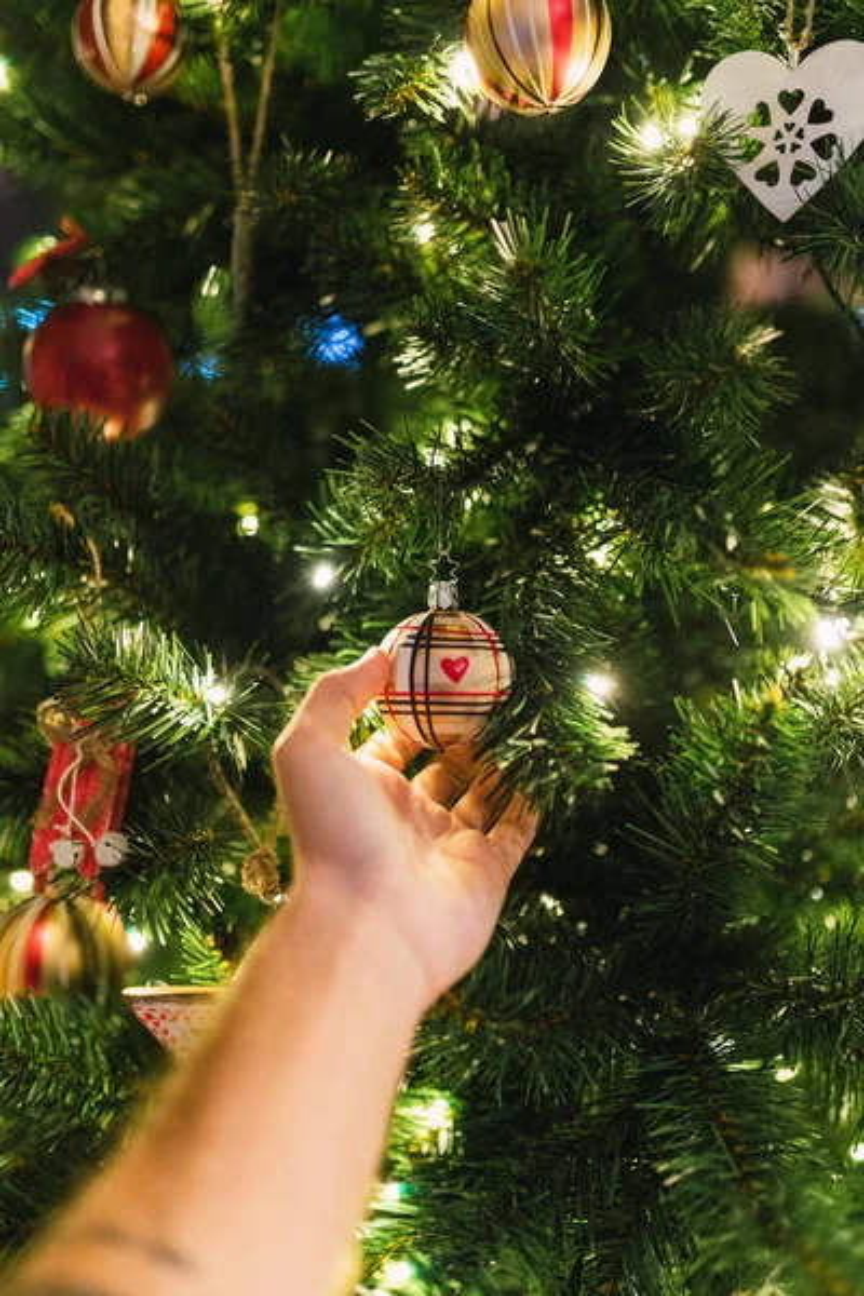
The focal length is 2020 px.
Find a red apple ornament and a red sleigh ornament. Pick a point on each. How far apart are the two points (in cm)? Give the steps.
Red apple ornament: pixel (100, 363), depth: about 100.9 cm
Red sleigh ornament: pixel (81, 800), depth: about 94.9 cm
Difference in the image plane: about 21.3 cm
Depth difference = 100.9 - 94.9 = 6.0 cm
Total distance = sqrt(difference in the image plane^2 + depth difference^2) = sqrt(21.3^2 + 6.0^2) = 22.1 cm
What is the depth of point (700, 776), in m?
0.853
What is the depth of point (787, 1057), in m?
0.828
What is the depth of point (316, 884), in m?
0.748
